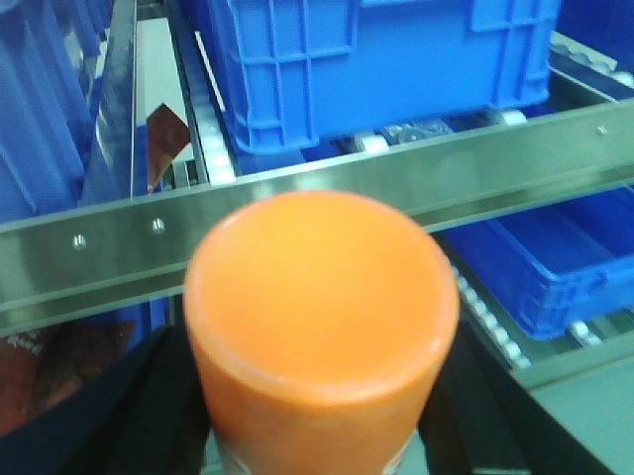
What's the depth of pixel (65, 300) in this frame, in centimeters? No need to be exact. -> 42
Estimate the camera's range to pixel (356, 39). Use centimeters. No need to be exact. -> 44
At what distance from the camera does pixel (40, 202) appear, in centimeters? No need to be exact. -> 41
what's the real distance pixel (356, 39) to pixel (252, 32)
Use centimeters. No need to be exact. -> 10
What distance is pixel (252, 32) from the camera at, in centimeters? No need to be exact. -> 40
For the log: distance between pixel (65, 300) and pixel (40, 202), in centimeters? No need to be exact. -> 9
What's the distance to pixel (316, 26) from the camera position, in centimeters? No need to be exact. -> 42
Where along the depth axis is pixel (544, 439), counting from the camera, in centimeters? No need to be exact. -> 7
